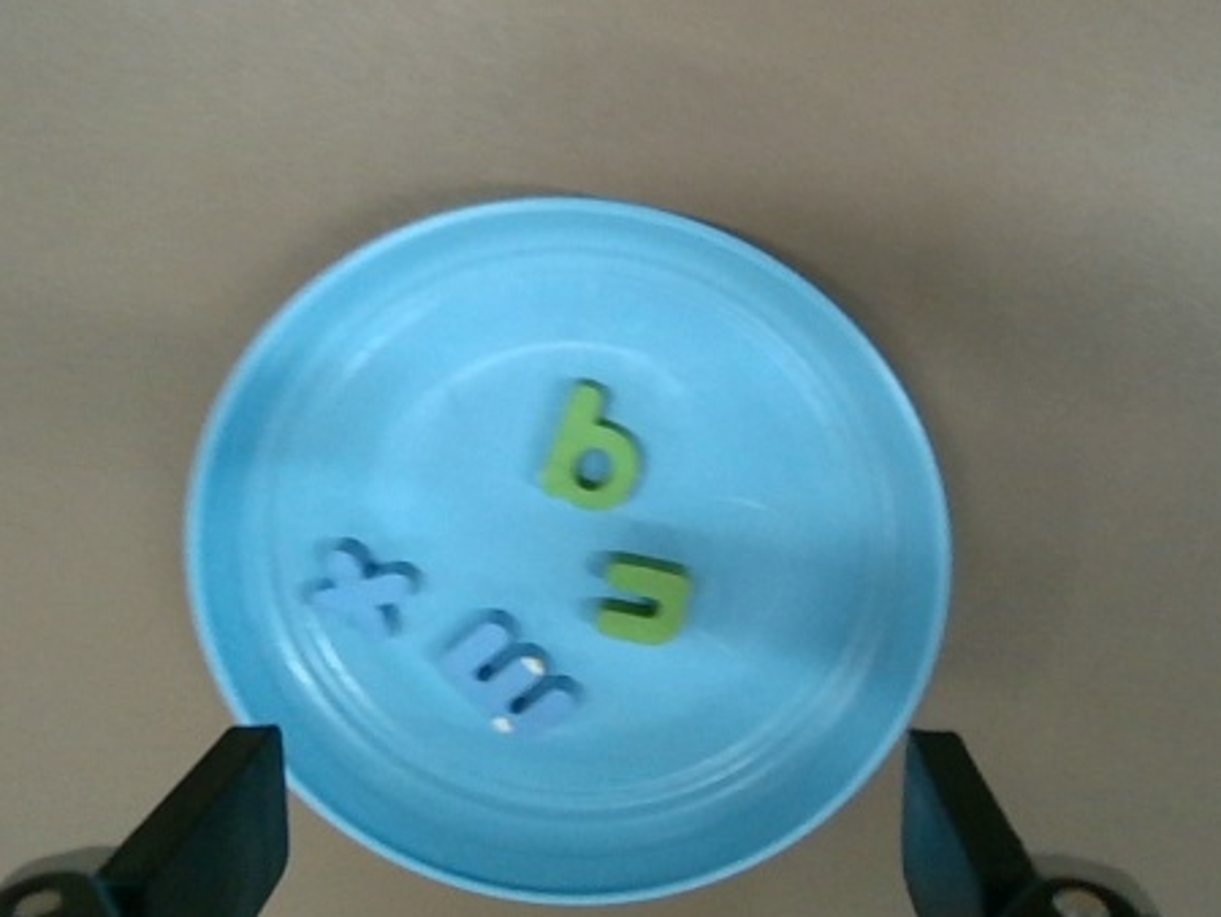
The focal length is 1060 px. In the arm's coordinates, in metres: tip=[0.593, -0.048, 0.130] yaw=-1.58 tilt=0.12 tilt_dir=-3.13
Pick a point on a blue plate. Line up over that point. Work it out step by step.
Blue plate: pixel (571, 554)
Where the gripper would land: (621, 514)
Gap right in the picture ≈ -0.015 m
Gap up in the picture ≈ -0.012 m
Picture right, in the arm's axes = (cos(yaw), sin(yaw)) = (cos(-1.58), sin(-1.58)) = (-0.009, -1.000)
Picture up, in the arm's axes = (-sin(yaw), cos(yaw)) = (1.000, -0.009)
Move = gap right * picture right + gap up * picture up = -0.015 * (-0.009, -1.000) + (-0.012) * (1.000, -0.009) = (-0.012, 0.015) m
Target = tip + move = (0.593, -0.048) + (-0.012, 0.015) = (0.581, -0.033) m
Length of the move = sqrt((-0.012)^2 + 0.015^2) = 0.019 m
Already lined up (within 0.02 m)? 0.019 < 0.02, so yes
